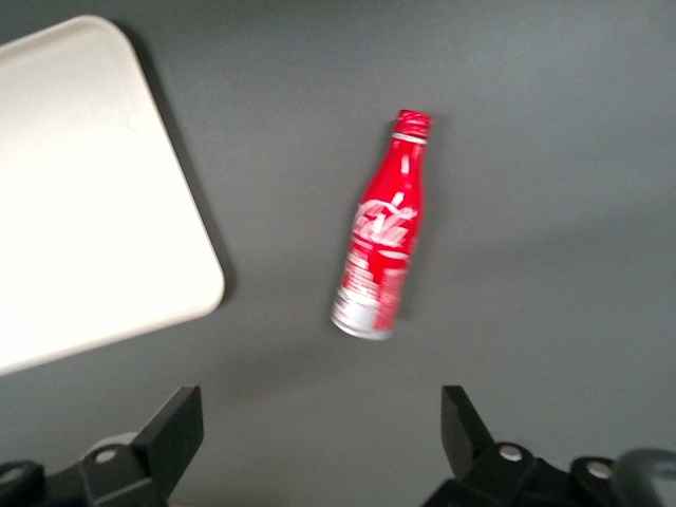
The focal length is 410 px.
(1) Verify: width of the bottle @ (386, 226) > 8 centimetres?
Solution: No
(2) Please, the length of the bottle @ (386, 226)?
Solution: Roughly 18.6 centimetres
(3) Estimate depth: the bottle @ (386, 226).
Solution: Roughly 31.5 centimetres
